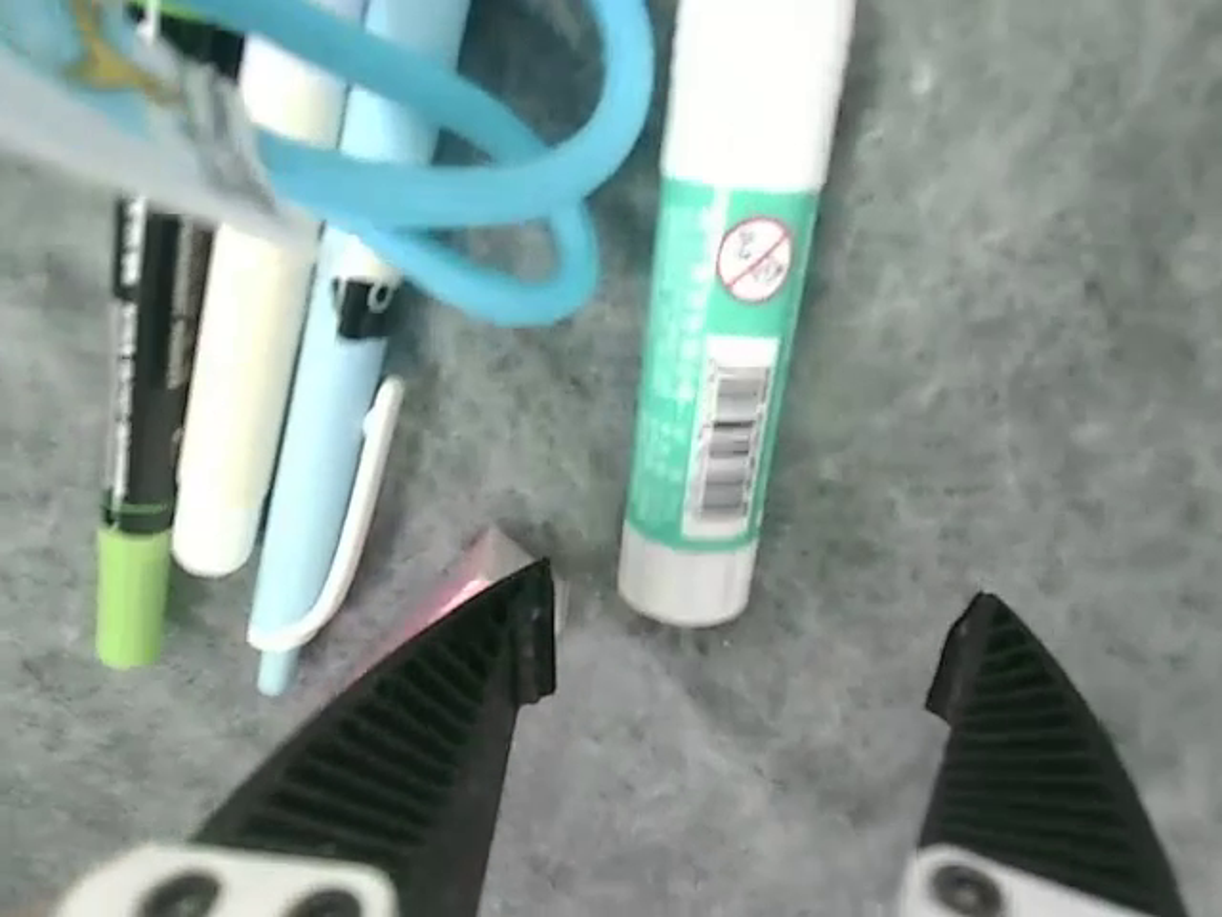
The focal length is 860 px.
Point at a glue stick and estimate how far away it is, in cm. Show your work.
Pixel: (736, 325)
Opposite edges: (649, 295), (796, 317)
Size in pixels = sqrt((796 - 649)^2 + (317 - 295)^2) = 149 px
Actual size: about 2.1 cm
Depth = focal length * actual size / size in pixels = 860 * 2.1 / 149 = 12.1 cm
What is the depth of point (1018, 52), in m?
0.122
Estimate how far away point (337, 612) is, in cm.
14.9
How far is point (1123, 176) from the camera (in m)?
0.127
